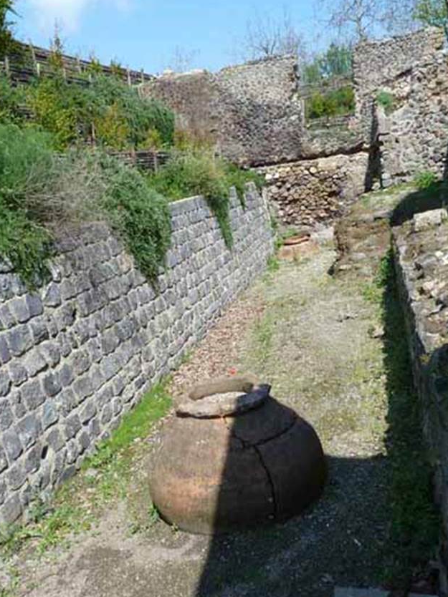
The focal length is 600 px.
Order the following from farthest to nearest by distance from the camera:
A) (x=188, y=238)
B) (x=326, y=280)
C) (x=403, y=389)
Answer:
(x=326, y=280)
(x=188, y=238)
(x=403, y=389)

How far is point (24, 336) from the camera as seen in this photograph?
4.78 meters

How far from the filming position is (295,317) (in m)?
9.22

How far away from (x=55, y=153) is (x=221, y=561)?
4080mm

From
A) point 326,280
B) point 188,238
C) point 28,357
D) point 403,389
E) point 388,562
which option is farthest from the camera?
point 326,280

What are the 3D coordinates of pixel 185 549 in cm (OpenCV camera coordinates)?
(-26, 169, 400)

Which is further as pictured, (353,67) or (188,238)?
(353,67)

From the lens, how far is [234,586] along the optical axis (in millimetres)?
3600

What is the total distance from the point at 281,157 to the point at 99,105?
515cm

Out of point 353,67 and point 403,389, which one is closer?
point 403,389

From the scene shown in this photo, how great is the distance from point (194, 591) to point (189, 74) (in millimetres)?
17484

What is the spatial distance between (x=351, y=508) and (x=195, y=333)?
194 inches

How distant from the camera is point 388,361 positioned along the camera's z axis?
665 cm

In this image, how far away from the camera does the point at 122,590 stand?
12.2 feet

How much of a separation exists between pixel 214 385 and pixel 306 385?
201 cm

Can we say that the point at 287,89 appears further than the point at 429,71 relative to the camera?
Yes

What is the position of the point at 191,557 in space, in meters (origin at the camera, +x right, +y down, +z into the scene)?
(-0.21, 1.70, 3.90)

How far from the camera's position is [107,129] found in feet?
45.0

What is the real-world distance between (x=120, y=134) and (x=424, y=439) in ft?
37.4

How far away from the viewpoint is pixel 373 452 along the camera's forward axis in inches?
191

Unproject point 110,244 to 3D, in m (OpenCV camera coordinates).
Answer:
(-1.26, -0.60, 6.61)

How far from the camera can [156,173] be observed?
1084cm

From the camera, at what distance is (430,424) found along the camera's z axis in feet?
12.8
